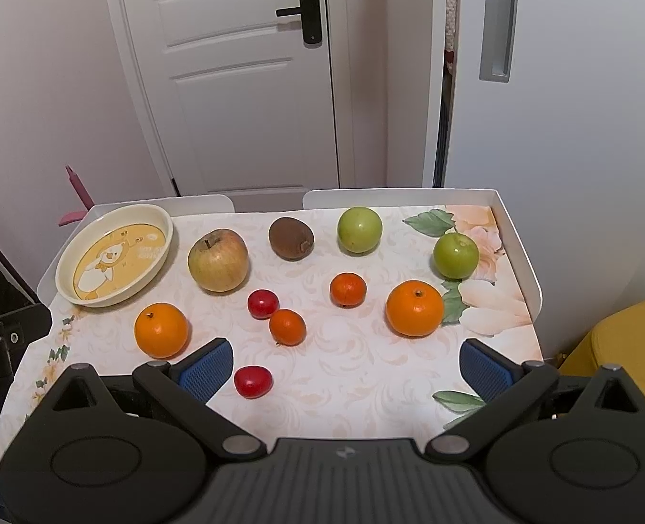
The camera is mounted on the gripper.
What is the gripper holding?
Nothing, it is empty.

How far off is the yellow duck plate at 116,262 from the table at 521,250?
Around 54.3 centimeters

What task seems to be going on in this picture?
A robot seems to be set up to pick up or sort pieces of fruit on a table, perhaps onto the plate.

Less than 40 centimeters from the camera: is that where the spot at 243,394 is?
Yes

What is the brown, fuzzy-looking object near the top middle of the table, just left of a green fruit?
It is a kiwi.

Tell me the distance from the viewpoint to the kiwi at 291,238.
Around 42.6 centimeters

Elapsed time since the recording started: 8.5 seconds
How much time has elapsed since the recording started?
8.5 seconds have elapsed since the recording started.

